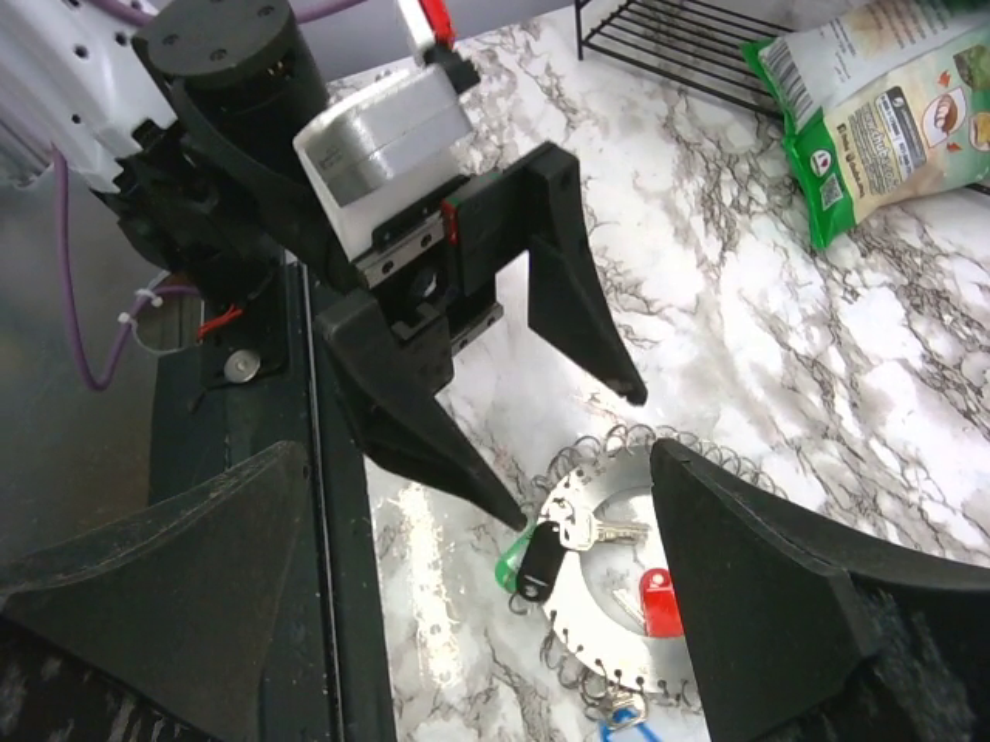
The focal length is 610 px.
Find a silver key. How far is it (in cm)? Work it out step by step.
Position in the image: (582, 529)
Endpoints: (560, 524), (633, 543)
Size in pixels = sqrt((633 - 560)^2 + (543 - 524)^2) = 75 px
Actual size: about 4.5 cm
Distance from the camera = focal length * actual size / size in pixels = 610 * 4.5 / 75 = 36.6 cm
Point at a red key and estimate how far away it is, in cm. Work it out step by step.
Position in the image: (661, 611)
Endpoints: (651, 571), (666, 637)
Size in pixels = sqrt((666 - 651)^2 + (637 - 571)^2) = 68 px
Actual size: about 3.6 cm
Distance from the camera = focal length * actual size / size in pixels = 610 * 3.6 / 68 = 32.3 cm
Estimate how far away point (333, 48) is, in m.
0.646
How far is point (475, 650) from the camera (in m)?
0.350
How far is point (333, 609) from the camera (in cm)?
37.8
